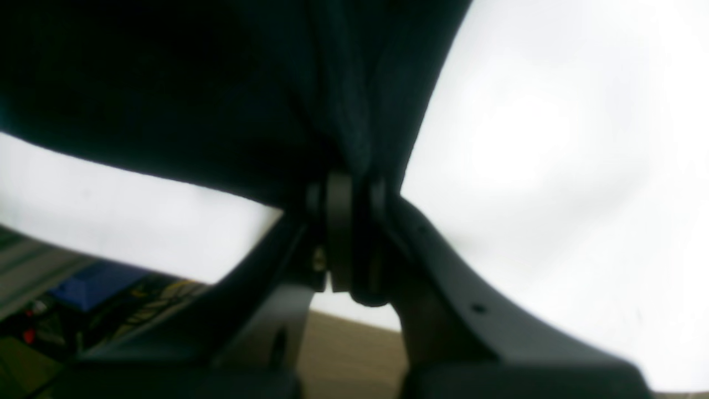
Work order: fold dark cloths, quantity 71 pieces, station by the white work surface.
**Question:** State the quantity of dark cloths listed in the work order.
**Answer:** The work order lists 71 pieces.

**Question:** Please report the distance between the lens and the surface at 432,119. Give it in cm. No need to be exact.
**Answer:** 13 cm.

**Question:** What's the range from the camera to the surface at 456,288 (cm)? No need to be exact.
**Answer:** 6 cm.

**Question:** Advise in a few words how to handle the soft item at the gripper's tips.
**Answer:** Pinch a fold and lift gently.

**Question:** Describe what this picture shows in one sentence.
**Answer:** A dark gripper is at a piece of dark fabric on a bright white surface, with a blurry, cluttered area beyond the surface's edge at the lower left.

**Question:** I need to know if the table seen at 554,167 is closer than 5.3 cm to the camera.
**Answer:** No.

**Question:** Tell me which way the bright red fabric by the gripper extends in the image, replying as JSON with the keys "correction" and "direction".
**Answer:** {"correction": "The fabric is dark, nearly black, not bright red.", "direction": "toward the top and upper left"}

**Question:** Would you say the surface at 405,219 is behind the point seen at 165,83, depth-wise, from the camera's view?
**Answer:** No.

